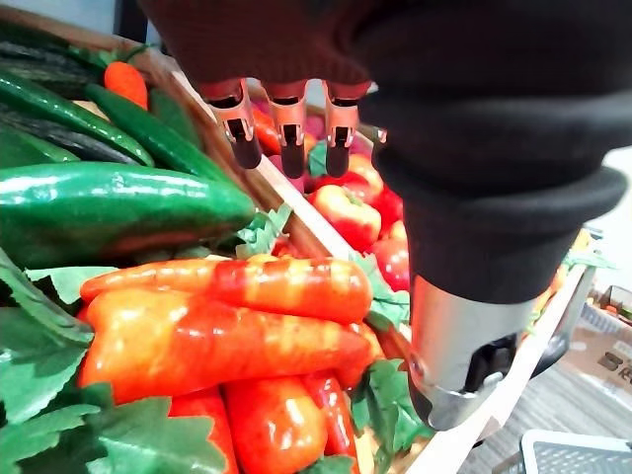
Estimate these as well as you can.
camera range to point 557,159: 4.9 centimetres
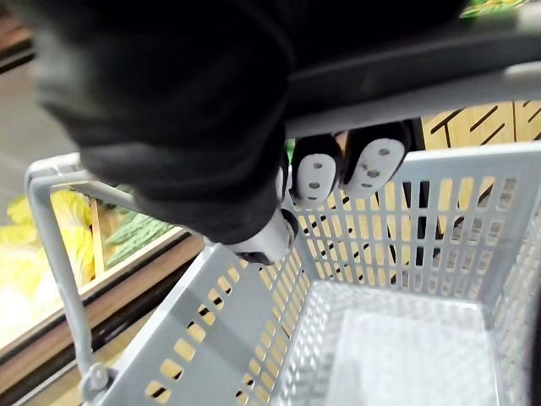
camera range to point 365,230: 29.6 centimetres
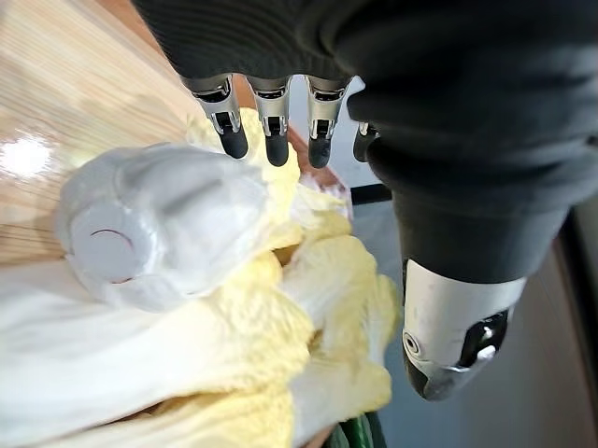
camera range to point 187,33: 7.1 centimetres
